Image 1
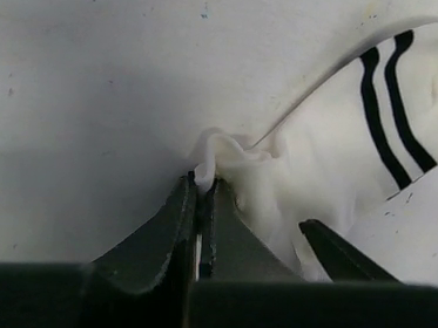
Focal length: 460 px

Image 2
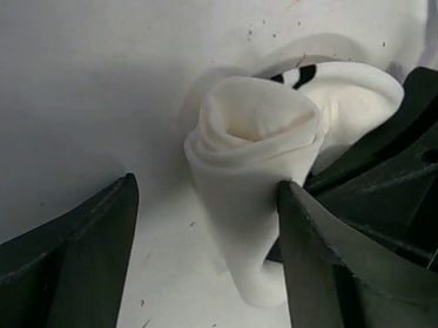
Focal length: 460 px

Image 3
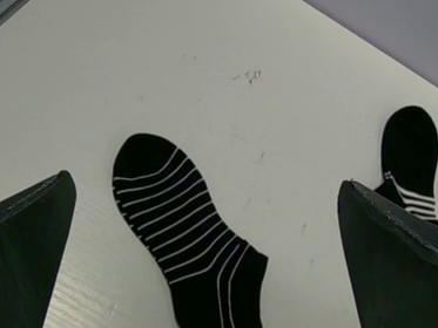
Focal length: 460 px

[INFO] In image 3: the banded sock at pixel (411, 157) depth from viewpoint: 55.7 cm
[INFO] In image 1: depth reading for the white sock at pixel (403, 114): 18.3 cm
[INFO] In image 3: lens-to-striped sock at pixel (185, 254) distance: 41.7 cm
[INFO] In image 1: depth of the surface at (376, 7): 15.7 cm
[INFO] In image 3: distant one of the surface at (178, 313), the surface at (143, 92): The surface at (143, 92)
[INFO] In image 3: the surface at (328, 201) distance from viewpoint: 49.9 cm
